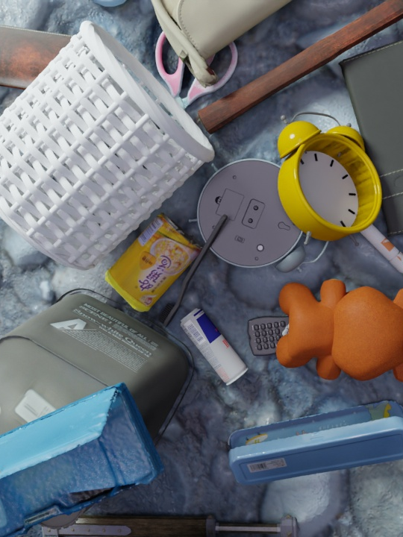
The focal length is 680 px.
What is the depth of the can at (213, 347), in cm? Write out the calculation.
Endpoints: (188, 314), (238, 378)
Physical span ≈ 9.7 cm
Span in the image = √((238 - 188)² + (378 - 314)²) = 81 px
Depth = focal length × physical span / span in the image = 680 × 9.7 / 81 = 81.4 cm
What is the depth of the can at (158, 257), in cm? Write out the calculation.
Endpoints: (181, 231), (121, 297)
Physical span ≈ 10.3 cm
Span in the image = √((181 - 121)² + (297 - 231)²) = 89 px
Depth = focal length × physical span / span in the image = 680 × 10.3 / 89 = 78.7 cm
